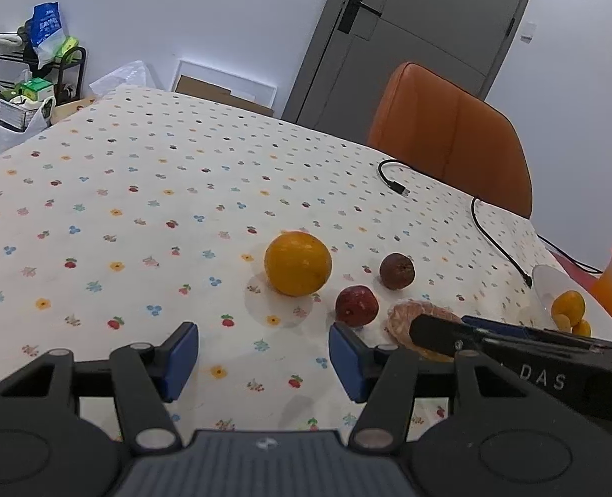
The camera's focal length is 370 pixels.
The camera sees the white bowl @ (545,281) at a depth of 33.8 cm.
Subtracting the depth of the small red fruit @ (357,306) from that of the dark brown fruit @ (397,271) gives 5.1 cm.
The orange chair @ (450,133) sits 68.1 cm from the camera.
The depth of the surface at (433,45) exceeds that of the surface at (485,314) by 117.2 cm.
The range from the camera to the surface at (341,316) is 21.3 cm.
